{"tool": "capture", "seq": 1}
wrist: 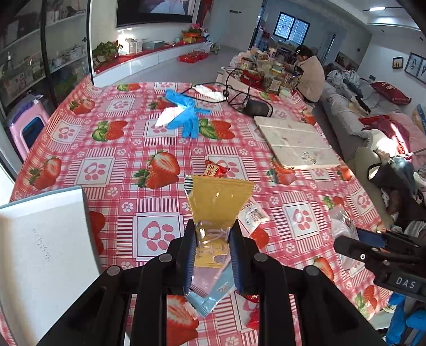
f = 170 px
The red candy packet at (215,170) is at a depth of 275mm.
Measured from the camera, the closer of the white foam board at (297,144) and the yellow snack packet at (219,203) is the yellow snack packet.
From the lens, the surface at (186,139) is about 353mm away.
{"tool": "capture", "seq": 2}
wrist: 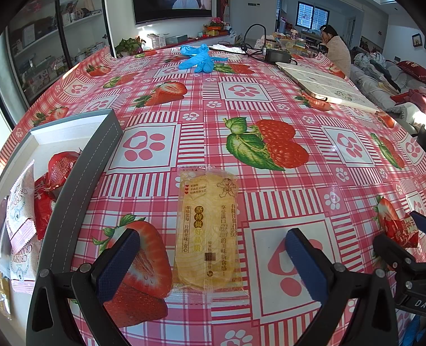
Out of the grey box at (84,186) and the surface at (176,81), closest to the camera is the grey box at (84,186).
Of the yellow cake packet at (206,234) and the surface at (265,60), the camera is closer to the yellow cake packet at (206,234).
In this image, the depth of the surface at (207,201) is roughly 125mm.
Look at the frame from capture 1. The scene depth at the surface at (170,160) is 307mm.
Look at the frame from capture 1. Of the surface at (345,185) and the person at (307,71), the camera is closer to the surface at (345,185).
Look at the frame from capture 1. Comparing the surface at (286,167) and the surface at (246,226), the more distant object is the surface at (286,167).
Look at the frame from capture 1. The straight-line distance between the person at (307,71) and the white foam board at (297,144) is 1694mm.
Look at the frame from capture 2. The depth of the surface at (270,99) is 226mm.
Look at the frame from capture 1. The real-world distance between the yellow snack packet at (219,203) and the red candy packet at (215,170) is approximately 178mm.
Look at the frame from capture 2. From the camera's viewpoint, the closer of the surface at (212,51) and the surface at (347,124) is the surface at (347,124).
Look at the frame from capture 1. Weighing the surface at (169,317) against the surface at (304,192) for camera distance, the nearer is the surface at (169,317).
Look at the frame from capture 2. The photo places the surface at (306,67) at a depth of 401mm.
